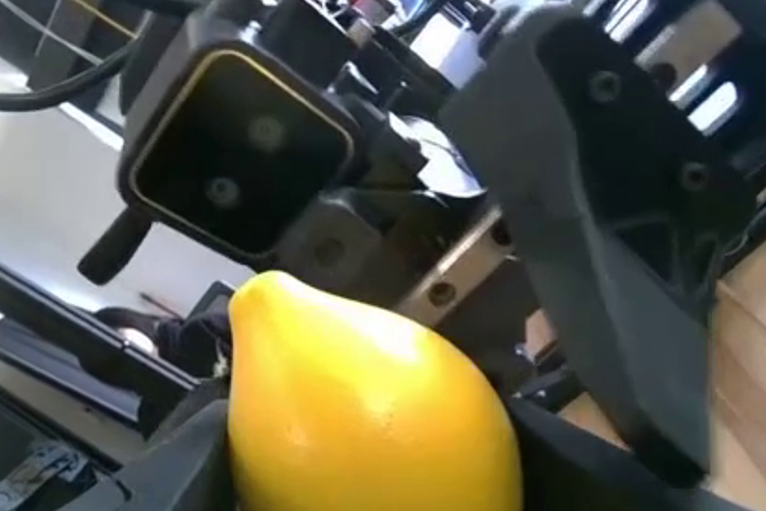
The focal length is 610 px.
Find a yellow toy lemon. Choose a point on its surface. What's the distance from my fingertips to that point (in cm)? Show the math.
Where the fingertips would meet: pixel (378, 419), depth ≈ 10.9 cm
Yellow toy lemon: pixel (368, 459), depth ≈ 7.9 cm
Forward = object depth - fingertip depth = 7.9 - 10.9 = -3.0 cm
Right of the fingertips ≈ -0.4 cm
Down from the fingertips ≈ 0.0 cm
Distance = √(forward² + right² + down²) = √((-3.0)² + (-0.4)² + 0.0²) = 3.0 cm
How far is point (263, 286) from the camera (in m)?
0.096
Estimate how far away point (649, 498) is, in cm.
6.8
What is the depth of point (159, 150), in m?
0.143
